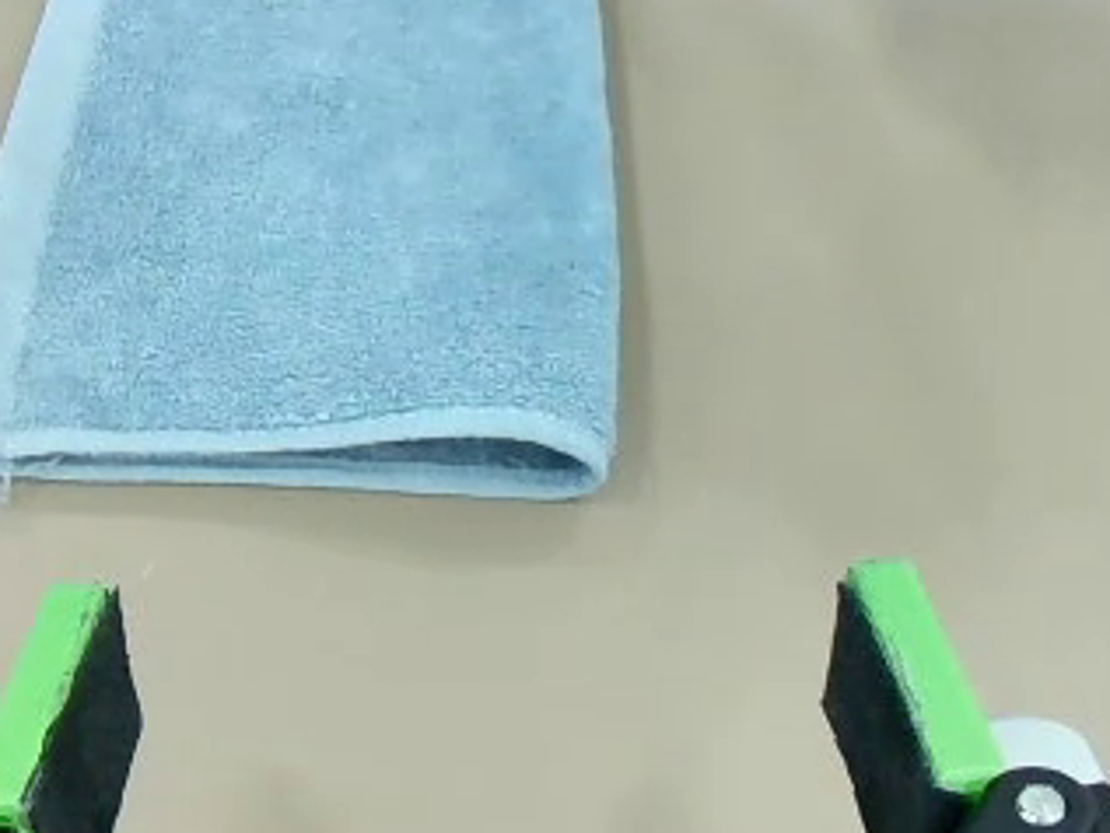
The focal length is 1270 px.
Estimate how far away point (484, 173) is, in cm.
36.8
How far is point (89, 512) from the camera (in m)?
0.29
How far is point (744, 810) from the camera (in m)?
0.27
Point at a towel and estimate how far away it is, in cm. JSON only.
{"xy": [292, 243], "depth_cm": 34.6}
